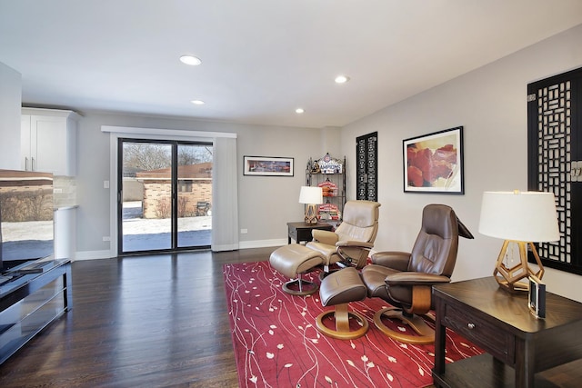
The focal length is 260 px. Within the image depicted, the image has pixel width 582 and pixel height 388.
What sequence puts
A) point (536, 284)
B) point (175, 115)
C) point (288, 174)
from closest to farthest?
point (536, 284), point (175, 115), point (288, 174)

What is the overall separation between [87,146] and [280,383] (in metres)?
4.69

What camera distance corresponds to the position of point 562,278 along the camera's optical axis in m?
2.14

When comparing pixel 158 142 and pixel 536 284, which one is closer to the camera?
pixel 536 284

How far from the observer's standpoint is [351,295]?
2.08 metres

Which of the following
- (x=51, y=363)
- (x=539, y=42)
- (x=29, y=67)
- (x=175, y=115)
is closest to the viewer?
(x=51, y=363)

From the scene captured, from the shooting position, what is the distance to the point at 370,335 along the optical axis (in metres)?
2.18

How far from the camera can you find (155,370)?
1.79m

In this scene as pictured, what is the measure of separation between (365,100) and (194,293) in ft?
11.1

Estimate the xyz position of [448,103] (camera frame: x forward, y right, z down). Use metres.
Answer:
(3.07, 1.84, -1.06)

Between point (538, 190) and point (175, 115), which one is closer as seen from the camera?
point (538, 190)

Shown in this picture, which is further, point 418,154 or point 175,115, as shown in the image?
point 175,115

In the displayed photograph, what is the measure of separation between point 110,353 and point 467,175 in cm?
366

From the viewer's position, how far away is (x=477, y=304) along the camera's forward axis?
4.85ft

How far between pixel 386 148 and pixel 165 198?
155 inches

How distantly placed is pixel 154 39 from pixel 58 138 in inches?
116

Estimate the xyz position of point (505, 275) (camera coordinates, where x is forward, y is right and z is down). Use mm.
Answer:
(1662, 1355, 518)

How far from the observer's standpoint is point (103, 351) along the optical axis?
198 centimetres

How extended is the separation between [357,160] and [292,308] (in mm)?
3116

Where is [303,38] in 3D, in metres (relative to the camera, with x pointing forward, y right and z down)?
(2.17, 0.10, -1.28)

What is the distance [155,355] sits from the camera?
6.36 ft

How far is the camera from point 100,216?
14.5 ft

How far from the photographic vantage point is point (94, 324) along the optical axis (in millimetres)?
2350
